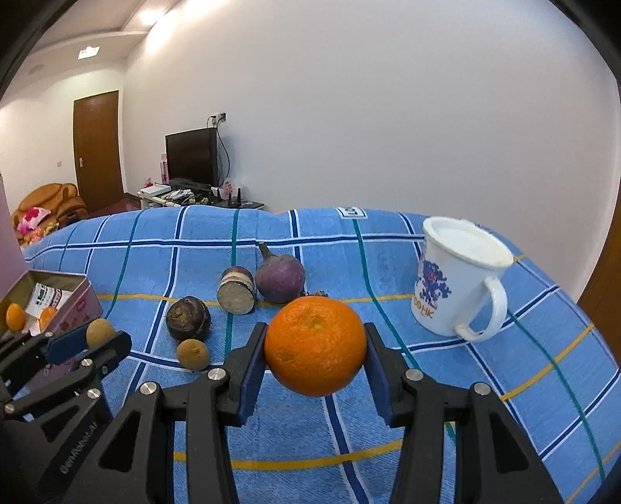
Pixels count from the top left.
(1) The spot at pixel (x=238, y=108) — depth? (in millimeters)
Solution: 1322 millimetres, roughly.
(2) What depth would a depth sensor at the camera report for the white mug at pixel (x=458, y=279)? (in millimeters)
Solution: 177 millimetres from the camera.
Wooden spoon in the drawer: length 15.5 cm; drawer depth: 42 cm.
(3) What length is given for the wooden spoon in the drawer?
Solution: 15.5 cm
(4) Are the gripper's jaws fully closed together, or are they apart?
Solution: Apart, partly open
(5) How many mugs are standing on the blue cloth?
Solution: There is one mug on the cloth.
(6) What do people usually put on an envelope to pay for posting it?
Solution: A postage stamp
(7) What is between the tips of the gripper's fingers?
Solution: A round orange fruit is between the fingertips.
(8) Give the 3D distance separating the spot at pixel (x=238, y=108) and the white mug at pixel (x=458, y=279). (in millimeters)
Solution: Just about 1719 millimetres.
